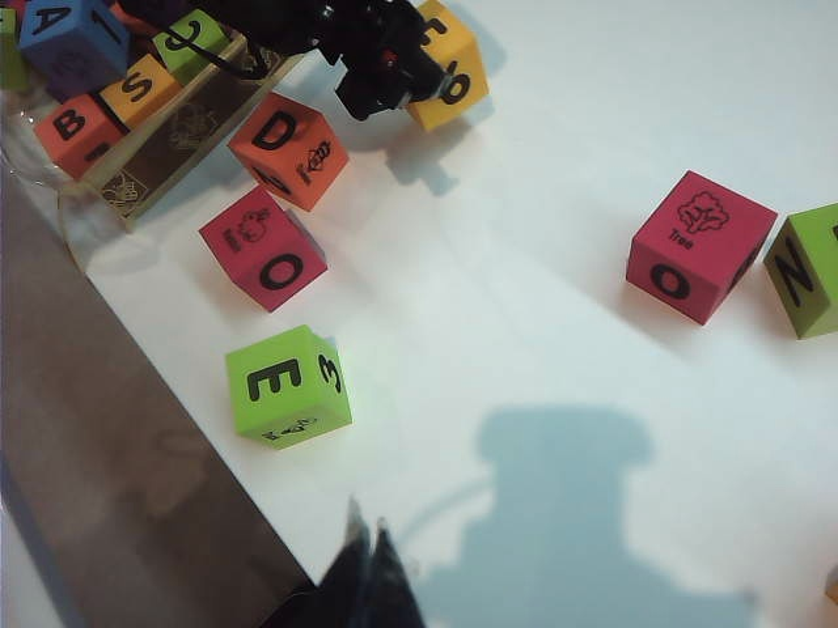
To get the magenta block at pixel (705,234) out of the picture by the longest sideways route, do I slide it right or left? left
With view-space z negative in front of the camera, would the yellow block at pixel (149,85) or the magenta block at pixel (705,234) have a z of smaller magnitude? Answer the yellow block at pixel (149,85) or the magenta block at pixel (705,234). the magenta block
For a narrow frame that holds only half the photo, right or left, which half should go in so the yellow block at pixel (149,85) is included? left
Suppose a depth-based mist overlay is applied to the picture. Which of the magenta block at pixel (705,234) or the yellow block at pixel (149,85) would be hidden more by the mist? the yellow block
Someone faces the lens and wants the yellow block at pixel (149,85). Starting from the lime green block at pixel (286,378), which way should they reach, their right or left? right
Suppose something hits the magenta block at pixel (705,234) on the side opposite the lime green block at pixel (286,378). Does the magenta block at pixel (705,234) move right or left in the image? left
